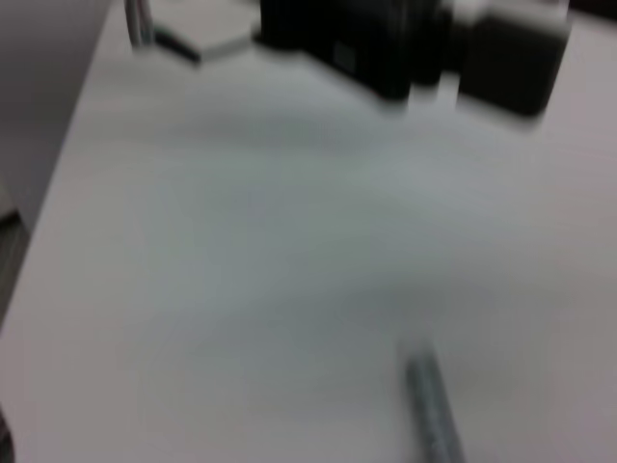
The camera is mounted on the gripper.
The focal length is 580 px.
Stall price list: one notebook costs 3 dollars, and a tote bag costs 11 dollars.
> Checking: how far is the spot at pixel (409, 214) from the point at (434, 415) in centimeters? A rough figure will do. Spell it out.
twelve centimetres
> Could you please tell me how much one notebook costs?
3 dollars
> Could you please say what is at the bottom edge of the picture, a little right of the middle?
It is a slim, greyish, stick-like object, though it is too blurry to say exactly what it is.
> Does the point at (434, 415) fall at a range of less than 10 centimetres from the camera? Reply YES or NO.
NO
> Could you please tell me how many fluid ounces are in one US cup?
There are 8 US fluid ounces in one US cup.
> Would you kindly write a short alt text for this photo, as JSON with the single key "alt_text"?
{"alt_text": "Blurry view of a pale surface with dark gripper parts along the top and a slim grey object near the bottom"}
> Can you tell if the spot at pixel (246, 142) is more than 90 centimetres away from the camera? Reply YES or NO.
NO
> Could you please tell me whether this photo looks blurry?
Yes, the photo looks quite blurry.
> From the camera, how far is the spot at pixel (202, 237) in centimeters? A rough figure will do. Spell it out.
thirty-two centimetres
